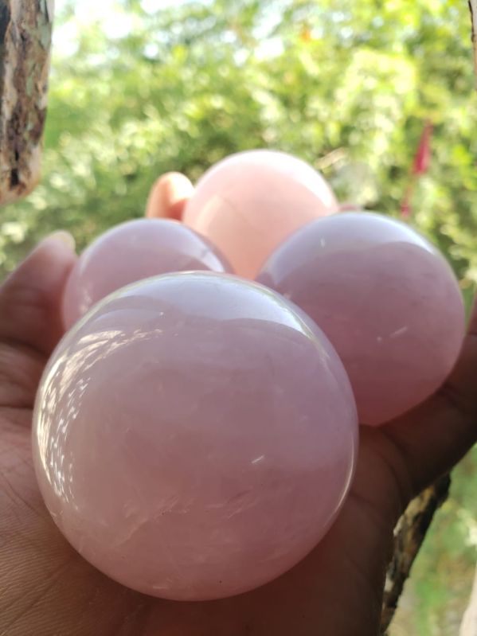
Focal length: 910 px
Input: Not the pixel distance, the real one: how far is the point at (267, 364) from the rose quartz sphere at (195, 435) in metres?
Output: I get 0.019 metres.
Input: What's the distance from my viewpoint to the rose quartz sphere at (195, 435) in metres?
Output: It's roughly 0.164 metres from the lens.
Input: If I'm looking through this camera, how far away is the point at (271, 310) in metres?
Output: Estimated at 0.174 metres.
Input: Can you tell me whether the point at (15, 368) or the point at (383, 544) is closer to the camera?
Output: Pretty sure it's the point at (383, 544).
